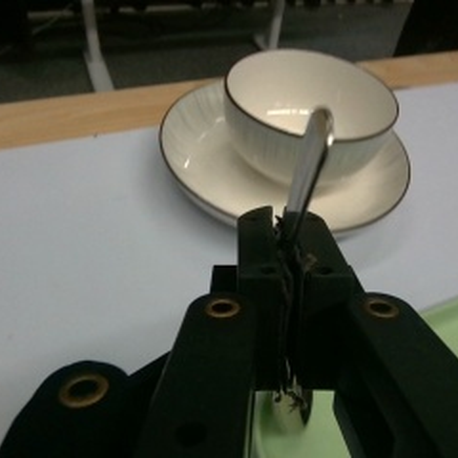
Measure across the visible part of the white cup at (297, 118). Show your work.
Physical span ≈ 11.0 cm
Opposite edges: (226, 118), (395, 118)
Apparent span = 395 - 226 = 169 px
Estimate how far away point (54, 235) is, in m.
0.261
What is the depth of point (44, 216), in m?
0.270
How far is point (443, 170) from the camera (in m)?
0.352
